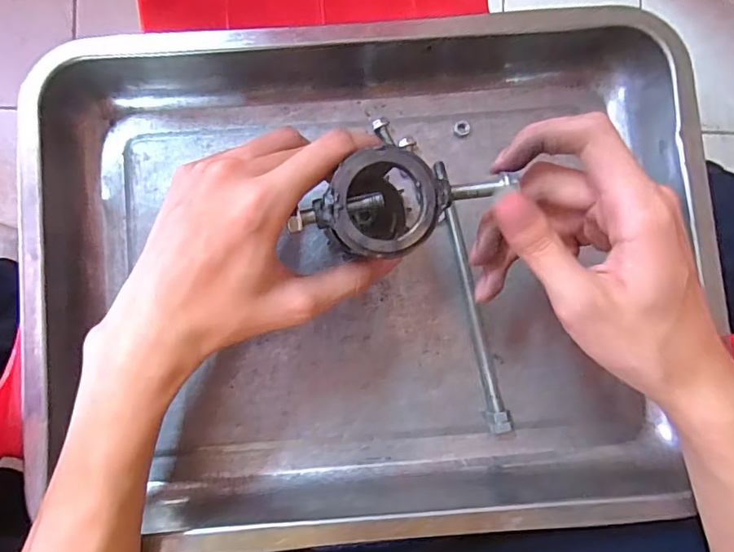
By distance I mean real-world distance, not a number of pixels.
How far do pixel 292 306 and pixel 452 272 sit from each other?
13.2 cm

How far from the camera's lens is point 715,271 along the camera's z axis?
30.2 centimetres

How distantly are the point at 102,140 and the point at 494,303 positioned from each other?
27.3 centimetres

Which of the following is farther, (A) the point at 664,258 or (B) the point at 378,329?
(B) the point at 378,329

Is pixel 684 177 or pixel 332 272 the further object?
pixel 684 177

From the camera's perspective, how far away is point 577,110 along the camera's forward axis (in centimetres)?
34.9

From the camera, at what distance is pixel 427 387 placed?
12.90 inches

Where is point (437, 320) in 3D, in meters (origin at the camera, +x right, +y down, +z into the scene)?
(0.044, 0.028, 0.332)

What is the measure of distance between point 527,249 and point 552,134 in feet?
0.167

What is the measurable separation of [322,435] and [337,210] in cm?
16.4

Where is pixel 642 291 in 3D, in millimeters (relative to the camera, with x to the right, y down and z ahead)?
(114, 6, 220)

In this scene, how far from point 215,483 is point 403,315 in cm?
15.5

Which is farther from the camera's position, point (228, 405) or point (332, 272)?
point (228, 405)

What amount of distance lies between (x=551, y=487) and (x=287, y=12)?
356 mm

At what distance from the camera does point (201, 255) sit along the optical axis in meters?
0.222

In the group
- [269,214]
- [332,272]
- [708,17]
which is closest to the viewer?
[269,214]

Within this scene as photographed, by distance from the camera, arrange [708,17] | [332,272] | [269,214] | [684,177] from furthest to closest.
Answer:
[708,17]
[684,177]
[332,272]
[269,214]

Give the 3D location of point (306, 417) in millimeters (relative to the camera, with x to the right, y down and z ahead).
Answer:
(-39, 89, 322)

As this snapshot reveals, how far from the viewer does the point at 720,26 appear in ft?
2.514

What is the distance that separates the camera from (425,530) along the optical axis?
0.279 metres

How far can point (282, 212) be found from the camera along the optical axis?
0.218 m

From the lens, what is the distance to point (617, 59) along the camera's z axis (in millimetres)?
331

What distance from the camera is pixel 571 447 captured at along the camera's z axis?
328 millimetres
